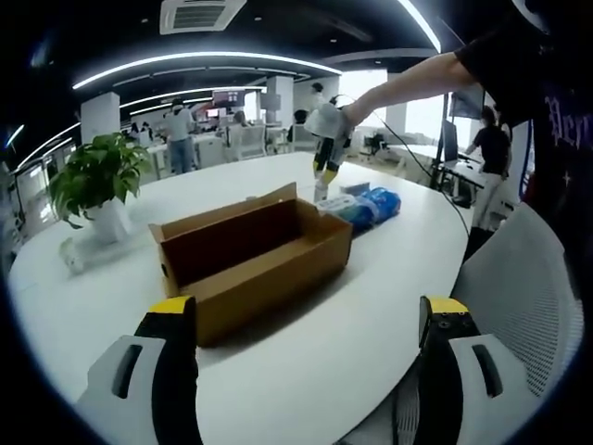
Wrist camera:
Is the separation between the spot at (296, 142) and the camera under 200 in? Yes.
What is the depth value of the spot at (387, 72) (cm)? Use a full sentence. From the lens, the spot at (387, 72) is about 398.5 cm away.
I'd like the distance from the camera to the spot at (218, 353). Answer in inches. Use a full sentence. The spot at (218, 353) lies at roughly 7.6 in from the camera.
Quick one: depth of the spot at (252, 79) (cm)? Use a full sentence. From the lens, the spot at (252, 79) is about 545.8 cm away.
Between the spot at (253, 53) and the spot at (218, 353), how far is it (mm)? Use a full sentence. In the real scene, the spot at (218, 353) and the spot at (253, 53) are separated by 5129 mm, point to point.
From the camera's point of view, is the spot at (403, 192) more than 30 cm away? Yes.
